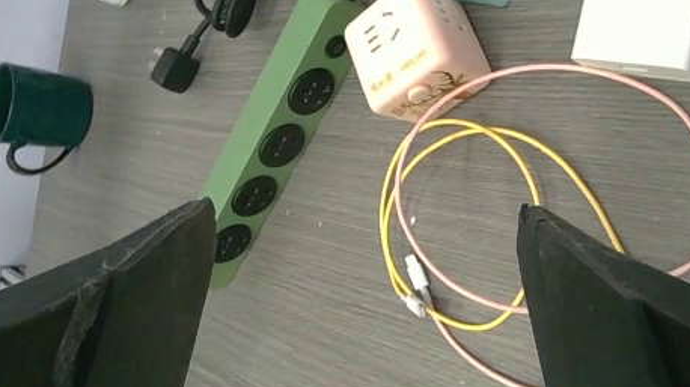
Assuming they are the same real size, which would fill less of this camera's frame, the green power strip or the white charger?
[A] the green power strip
[B] the white charger
A
Would the green power strip survive a crop that discards everything to the left of the gripper?
[A] no
[B] yes
A
To push the pink cube socket toward the white charger, should I put my hand on the left or right side of the pink cube socket, as seen from the camera?
[A] right
[B] left
B
Would sliding the green power strip leftward in the image start closing the horizontal gap to the pink cube socket?
[A] yes
[B] no
B
If the true camera distance of the white charger were mistakenly recorded as the distance of the green power strip, would the recorded value for the green power strip be too low or too high?
[A] too low
[B] too high
A
Say the white charger is blown rightward. Does it drift toward the middle or the edge of the image?
[A] the middle
[B] the edge
B
